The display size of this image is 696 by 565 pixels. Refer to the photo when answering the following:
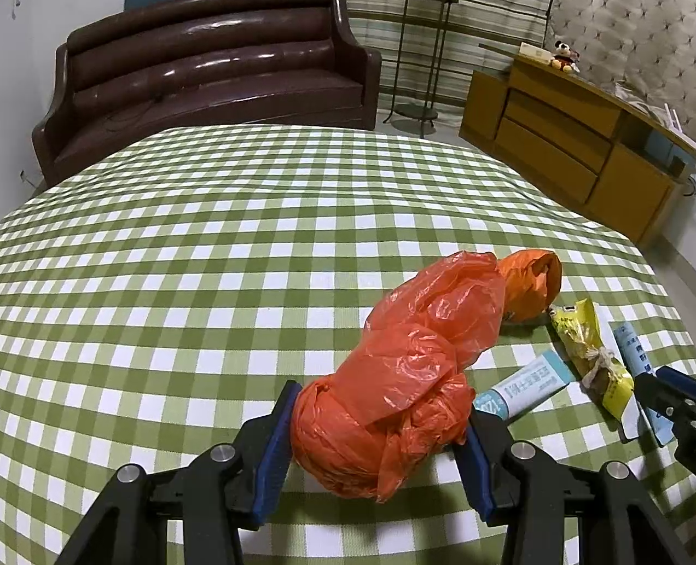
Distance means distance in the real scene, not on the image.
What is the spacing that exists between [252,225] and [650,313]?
327mm

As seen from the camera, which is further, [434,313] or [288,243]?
[288,243]

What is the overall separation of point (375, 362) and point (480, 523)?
91 millimetres

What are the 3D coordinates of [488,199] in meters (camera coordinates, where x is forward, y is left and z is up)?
(0.315, -0.141, 0.087)

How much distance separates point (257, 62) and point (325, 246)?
1909 millimetres

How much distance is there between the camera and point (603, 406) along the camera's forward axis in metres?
0.146

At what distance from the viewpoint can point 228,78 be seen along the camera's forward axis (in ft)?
5.151

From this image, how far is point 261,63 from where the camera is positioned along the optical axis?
5.241 ft

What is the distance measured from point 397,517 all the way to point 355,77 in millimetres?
1948

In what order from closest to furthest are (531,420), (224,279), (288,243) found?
(531,420) → (224,279) → (288,243)

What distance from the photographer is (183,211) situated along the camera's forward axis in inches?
10.06

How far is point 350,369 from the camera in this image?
0.102 meters

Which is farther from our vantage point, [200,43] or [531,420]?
[200,43]

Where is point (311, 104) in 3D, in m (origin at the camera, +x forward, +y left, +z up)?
(1.551, 0.201, 0.912)

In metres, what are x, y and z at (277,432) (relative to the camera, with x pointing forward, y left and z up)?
(0.089, 0.021, -0.043)

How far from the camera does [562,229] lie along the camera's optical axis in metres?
0.266

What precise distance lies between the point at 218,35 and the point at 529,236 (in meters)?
2.079

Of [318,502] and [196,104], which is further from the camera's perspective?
[196,104]

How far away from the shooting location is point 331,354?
169mm

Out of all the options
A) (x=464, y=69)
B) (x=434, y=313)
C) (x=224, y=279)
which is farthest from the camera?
(x=464, y=69)

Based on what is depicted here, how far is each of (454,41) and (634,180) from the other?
1360 mm

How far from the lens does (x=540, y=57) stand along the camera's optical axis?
4.286ft

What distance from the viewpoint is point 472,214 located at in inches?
10.50
